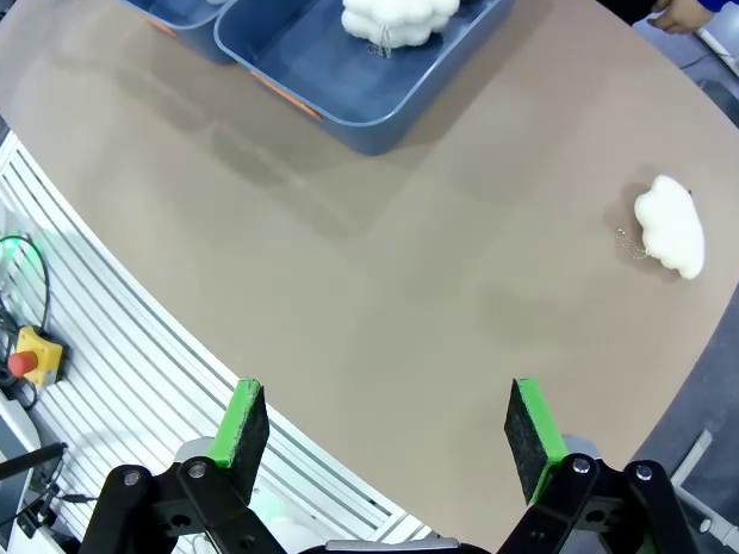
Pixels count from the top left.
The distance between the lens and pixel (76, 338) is 58.6cm.
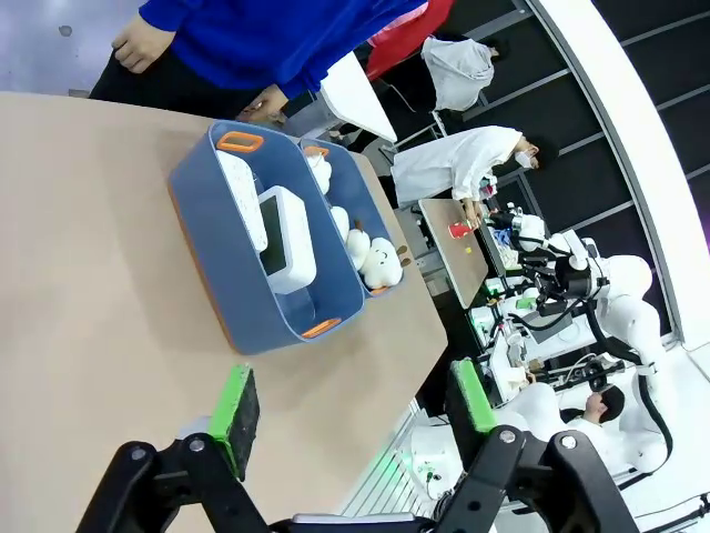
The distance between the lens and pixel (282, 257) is 48.4cm.
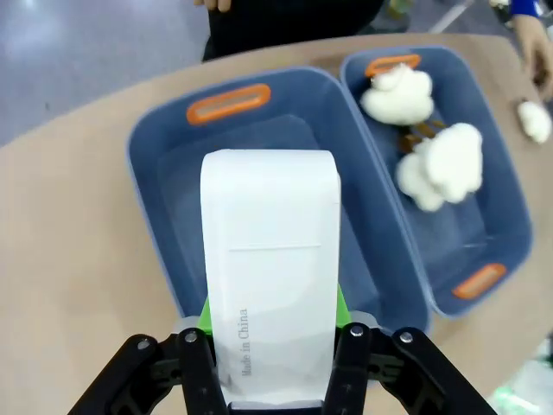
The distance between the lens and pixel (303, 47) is 37.7cm.
